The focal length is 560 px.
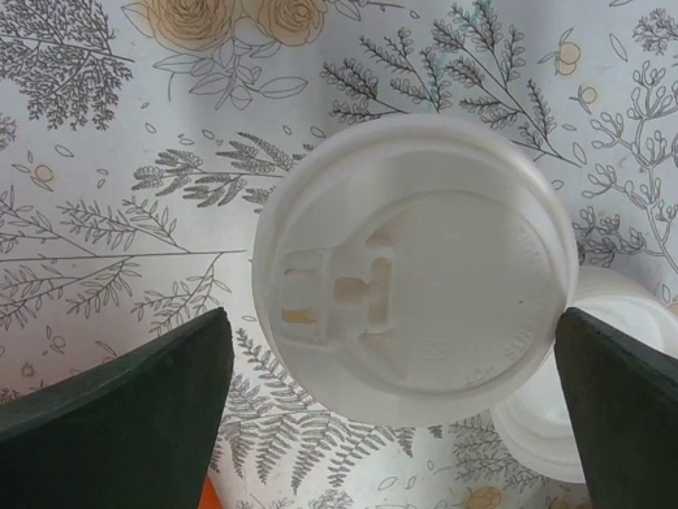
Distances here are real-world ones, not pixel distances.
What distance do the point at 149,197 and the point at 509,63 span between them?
17.1cm

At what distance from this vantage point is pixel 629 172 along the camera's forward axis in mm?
248

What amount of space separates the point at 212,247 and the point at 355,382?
0.138 metres

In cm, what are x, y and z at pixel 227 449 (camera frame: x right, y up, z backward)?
(-5.8, -10.3, -30.6)

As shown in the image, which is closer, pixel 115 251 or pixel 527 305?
pixel 527 305

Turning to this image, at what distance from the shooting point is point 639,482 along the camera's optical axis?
9.3cm

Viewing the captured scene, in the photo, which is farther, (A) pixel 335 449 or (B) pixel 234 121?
(A) pixel 335 449

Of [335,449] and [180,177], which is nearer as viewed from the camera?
[180,177]

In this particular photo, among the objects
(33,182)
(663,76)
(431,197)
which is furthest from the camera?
(33,182)

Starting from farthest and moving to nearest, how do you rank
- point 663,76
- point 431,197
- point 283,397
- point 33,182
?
point 283,397 → point 33,182 → point 663,76 → point 431,197

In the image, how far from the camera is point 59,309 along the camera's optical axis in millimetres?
283

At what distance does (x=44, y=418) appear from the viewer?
0.269 feet

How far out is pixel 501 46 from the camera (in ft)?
0.766

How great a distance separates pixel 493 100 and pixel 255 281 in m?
0.150

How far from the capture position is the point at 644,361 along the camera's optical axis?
9.8cm

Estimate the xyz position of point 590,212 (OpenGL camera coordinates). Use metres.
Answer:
(0.119, 0.020, -0.255)

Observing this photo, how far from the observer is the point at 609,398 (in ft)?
0.351

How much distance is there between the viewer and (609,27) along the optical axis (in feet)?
0.749

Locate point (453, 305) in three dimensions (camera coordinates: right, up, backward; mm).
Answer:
(30, -13, -146)

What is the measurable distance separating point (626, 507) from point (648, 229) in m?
0.192

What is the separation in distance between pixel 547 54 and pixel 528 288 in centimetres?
13.8

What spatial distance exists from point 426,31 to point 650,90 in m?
0.103

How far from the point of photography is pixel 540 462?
0.248 metres
